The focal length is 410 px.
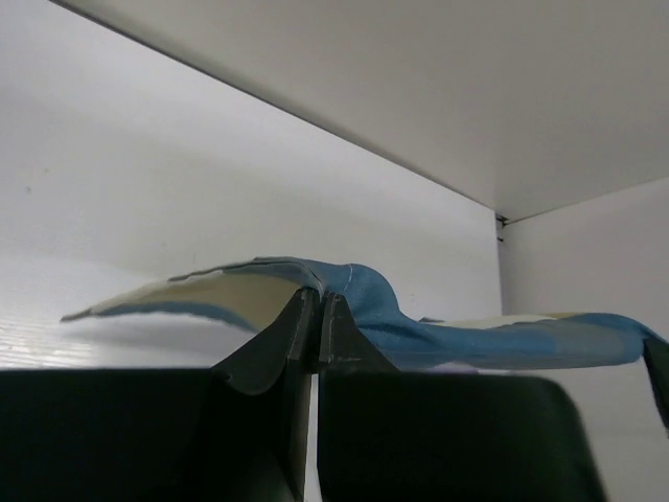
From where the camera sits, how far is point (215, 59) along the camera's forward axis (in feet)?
2.190

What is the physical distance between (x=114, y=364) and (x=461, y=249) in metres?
0.737

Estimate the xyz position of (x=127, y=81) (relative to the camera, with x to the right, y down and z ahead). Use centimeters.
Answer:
(-31.0, -25.9, 60.7)

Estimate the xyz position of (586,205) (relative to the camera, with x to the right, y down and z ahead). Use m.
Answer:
(0.599, -0.117, 0.965)

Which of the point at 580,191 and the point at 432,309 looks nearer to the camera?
the point at 432,309

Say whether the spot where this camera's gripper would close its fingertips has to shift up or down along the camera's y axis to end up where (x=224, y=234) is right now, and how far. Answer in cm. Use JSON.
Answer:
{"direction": "up", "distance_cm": 4.7}

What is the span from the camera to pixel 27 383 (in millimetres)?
34

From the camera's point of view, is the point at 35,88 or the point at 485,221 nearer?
the point at 35,88

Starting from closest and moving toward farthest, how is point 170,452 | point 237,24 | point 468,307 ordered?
1. point 170,452
2. point 237,24
3. point 468,307

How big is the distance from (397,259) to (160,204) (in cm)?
45.3

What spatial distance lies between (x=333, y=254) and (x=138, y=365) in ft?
1.182

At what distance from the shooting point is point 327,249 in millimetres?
734

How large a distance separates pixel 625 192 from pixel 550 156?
9.44 inches

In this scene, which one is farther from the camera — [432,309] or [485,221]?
[485,221]

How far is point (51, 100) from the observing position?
54.1 centimetres

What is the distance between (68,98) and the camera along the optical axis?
0.553 m

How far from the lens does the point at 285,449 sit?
2.84 inches

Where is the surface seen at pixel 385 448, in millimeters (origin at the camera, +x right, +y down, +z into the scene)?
(4, 15, 31)

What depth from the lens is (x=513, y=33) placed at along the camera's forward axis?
559 mm

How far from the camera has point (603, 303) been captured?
0.877 meters

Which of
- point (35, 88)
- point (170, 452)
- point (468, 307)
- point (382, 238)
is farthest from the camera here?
point (468, 307)

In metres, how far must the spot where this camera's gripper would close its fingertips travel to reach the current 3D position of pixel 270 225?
0.544

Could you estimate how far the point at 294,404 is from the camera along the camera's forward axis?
82mm

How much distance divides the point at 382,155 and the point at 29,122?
0.610 m

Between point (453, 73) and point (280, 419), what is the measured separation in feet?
2.229

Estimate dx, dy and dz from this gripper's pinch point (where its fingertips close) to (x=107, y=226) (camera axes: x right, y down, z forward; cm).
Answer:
(-29.6, -5.4, 39.2)

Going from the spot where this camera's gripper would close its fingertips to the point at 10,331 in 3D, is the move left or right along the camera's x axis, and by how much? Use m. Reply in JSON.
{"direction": "left", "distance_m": 0.359}
